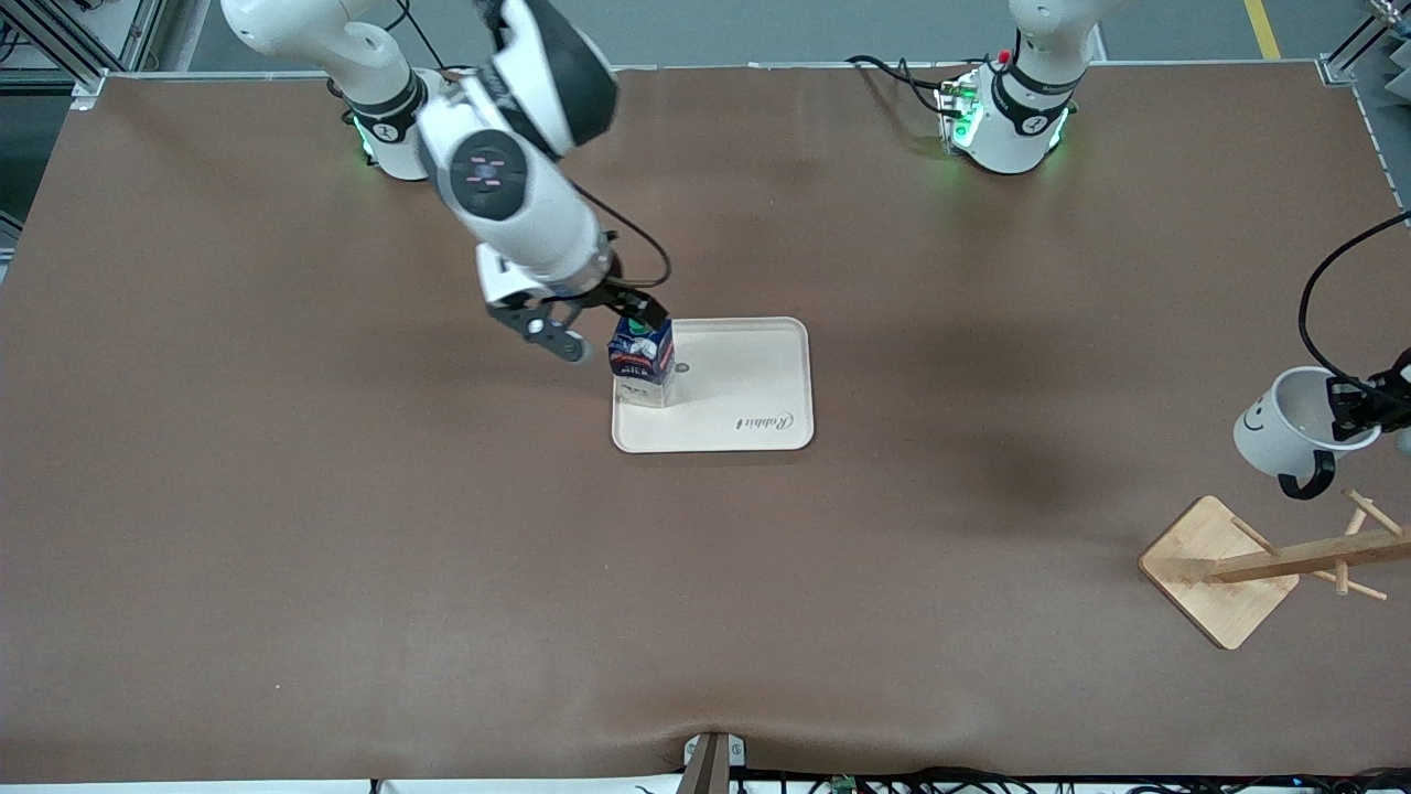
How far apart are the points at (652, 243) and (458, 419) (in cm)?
42.8
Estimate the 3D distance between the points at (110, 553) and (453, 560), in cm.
50.5
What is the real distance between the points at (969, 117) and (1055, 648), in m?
0.869
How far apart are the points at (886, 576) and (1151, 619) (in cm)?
36.4
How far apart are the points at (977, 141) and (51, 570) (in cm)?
159.0
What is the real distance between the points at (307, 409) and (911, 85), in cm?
117.2
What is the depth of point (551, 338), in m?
0.714
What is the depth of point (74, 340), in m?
1.186
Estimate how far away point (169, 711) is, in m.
0.986
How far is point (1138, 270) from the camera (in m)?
1.199
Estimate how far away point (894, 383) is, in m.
1.133
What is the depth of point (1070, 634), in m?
0.998
